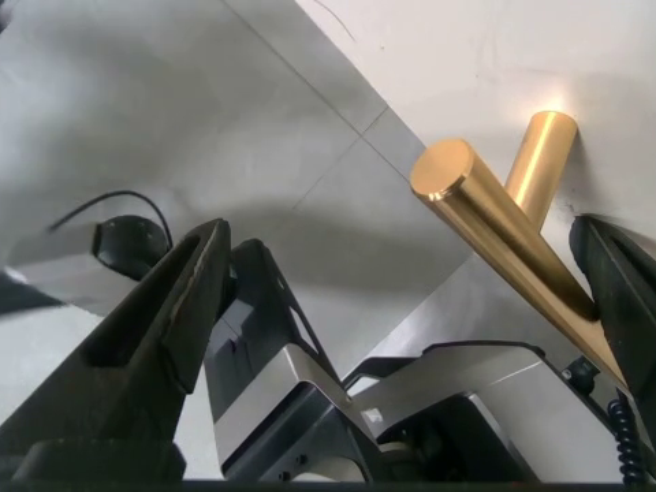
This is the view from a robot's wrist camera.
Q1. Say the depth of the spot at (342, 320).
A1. 94.0 centimeters

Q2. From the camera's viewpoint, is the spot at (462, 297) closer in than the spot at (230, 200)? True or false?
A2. false

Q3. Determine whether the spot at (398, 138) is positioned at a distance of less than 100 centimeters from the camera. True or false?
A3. true

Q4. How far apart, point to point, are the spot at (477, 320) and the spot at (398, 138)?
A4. 43.2 centimeters

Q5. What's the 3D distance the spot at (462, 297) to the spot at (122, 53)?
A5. 73.3 centimeters

